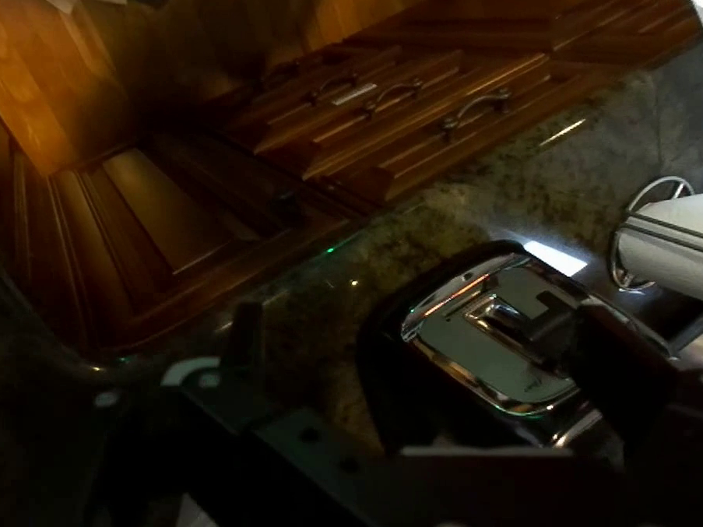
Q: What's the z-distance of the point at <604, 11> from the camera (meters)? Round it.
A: About 0.82 m.
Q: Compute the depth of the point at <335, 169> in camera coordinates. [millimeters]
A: Maybe 640 mm.
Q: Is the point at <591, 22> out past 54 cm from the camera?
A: Yes
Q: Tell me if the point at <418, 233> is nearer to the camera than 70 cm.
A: Yes
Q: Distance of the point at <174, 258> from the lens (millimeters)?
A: The camera is 573 mm from the point at <174, 258>.
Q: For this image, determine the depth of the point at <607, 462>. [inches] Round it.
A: Roughly 15 in from the viewpoint.
